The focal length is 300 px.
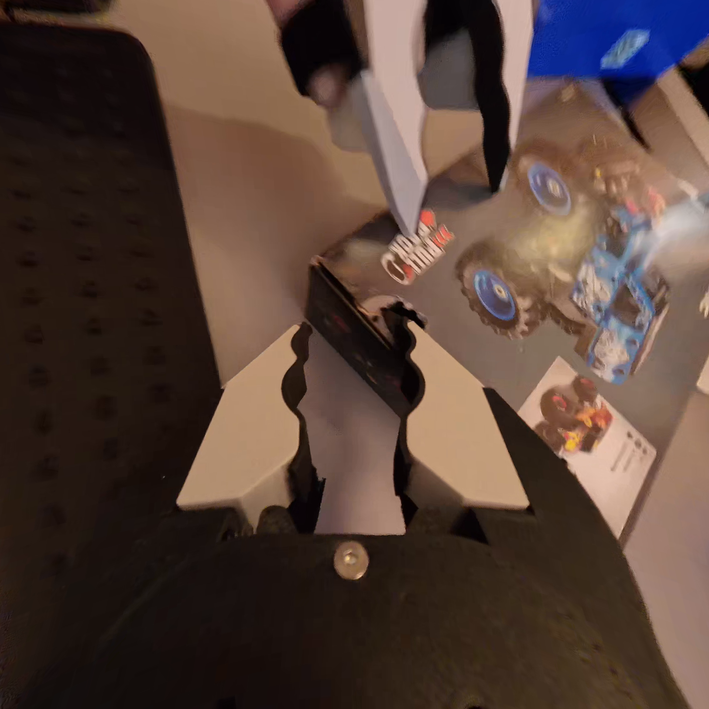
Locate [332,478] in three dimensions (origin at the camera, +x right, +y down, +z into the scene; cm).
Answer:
(-1.3, 7.5, 18.0)

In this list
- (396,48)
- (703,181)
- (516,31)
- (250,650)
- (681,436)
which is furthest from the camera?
(703,181)

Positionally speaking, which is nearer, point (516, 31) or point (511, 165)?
point (516, 31)

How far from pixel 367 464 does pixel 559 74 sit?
0.487m

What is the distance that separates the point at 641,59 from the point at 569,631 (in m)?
0.612

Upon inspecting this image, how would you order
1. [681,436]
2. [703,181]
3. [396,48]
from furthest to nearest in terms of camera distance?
[703,181], [681,436], [396,48]

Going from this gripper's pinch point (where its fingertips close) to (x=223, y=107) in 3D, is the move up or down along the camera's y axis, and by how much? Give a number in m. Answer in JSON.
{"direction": "up", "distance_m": 0.177}

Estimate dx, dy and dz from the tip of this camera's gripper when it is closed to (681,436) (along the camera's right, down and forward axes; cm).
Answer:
(27.7, 8.4, 10.0)

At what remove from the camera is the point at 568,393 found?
154 millimetres

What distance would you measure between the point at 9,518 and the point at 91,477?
3.0 cm

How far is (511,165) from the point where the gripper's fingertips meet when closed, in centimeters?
14.4

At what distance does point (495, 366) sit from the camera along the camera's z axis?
148mm

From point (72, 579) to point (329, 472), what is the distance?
121 millimetres

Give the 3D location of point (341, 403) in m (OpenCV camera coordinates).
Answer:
(-0.009, 0.032, 0.193)

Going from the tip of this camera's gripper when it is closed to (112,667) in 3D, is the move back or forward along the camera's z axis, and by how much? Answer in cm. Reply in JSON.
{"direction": "back", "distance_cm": 11.4}

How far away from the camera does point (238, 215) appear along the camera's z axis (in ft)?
0.689

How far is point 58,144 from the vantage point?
0.174 m

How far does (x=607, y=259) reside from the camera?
0.603ft

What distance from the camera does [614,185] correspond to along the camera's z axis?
203 mm

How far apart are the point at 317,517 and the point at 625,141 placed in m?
0.339

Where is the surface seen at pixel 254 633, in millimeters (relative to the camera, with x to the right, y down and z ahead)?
(-14, 39, 42)

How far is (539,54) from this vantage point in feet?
1.026

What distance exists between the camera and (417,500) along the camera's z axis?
7.5 cm

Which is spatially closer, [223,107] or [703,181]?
[223,107]

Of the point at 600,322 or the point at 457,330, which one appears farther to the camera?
the point at 600,322

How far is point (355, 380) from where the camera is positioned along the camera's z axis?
19.9 cm

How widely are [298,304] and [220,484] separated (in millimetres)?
152
